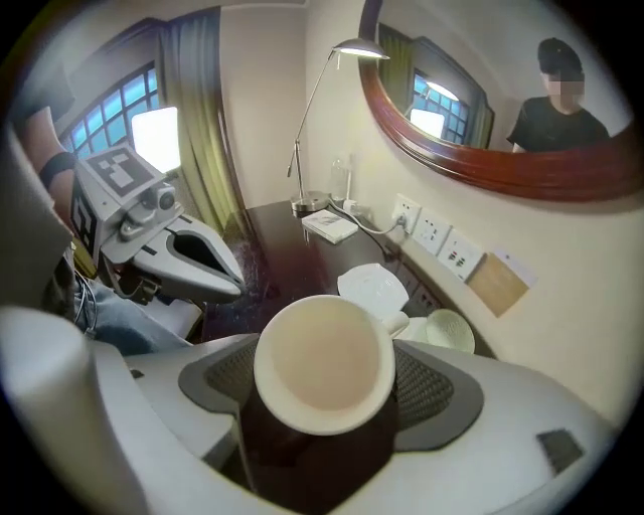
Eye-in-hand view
Along the camera's viewing axis, point <225, 352> is 6.8 cm out.
Of point <347, 221> and point <191, 232>, the one with the larger depth is point <347, 221>.
The depth of point <338, 173> is 62.5 cm.
